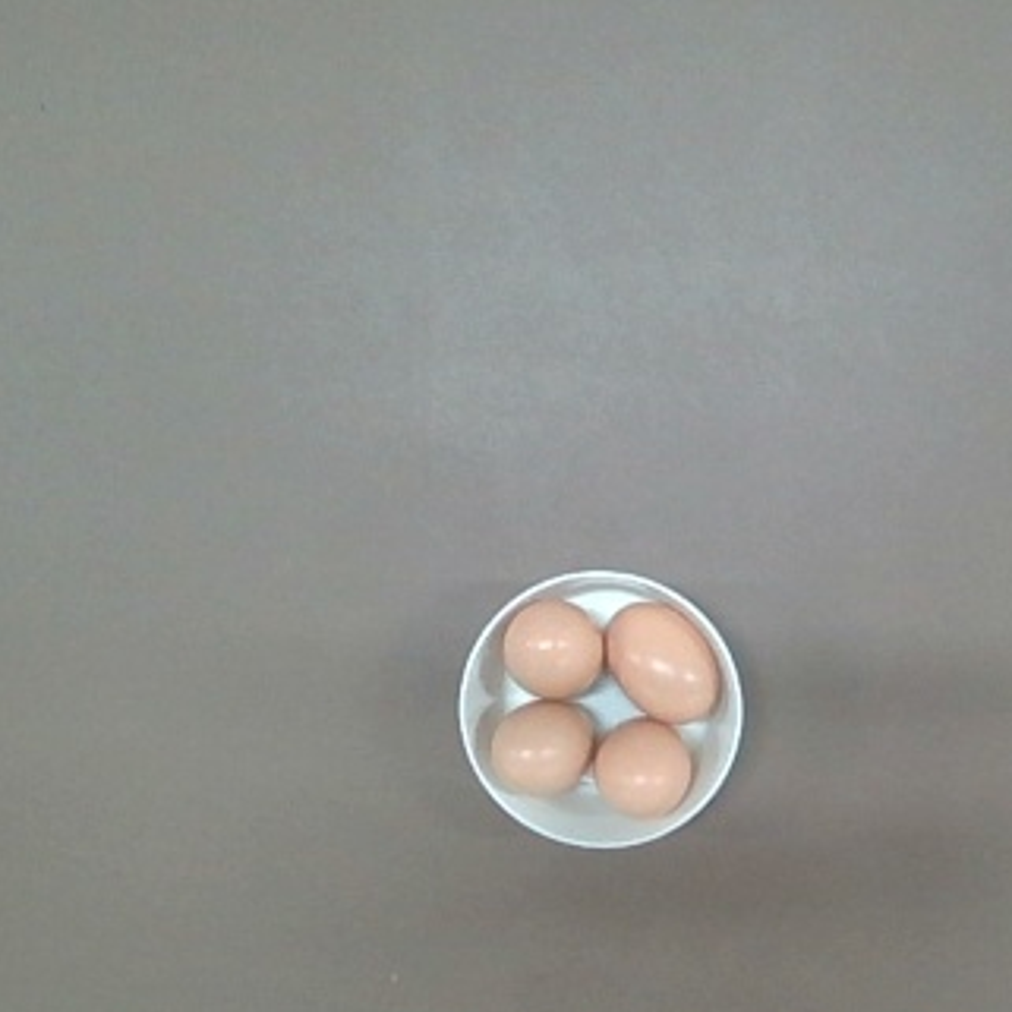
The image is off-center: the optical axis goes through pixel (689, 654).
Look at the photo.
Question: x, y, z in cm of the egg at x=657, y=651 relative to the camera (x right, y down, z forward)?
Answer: [-1.3, -0.1, 51.1]

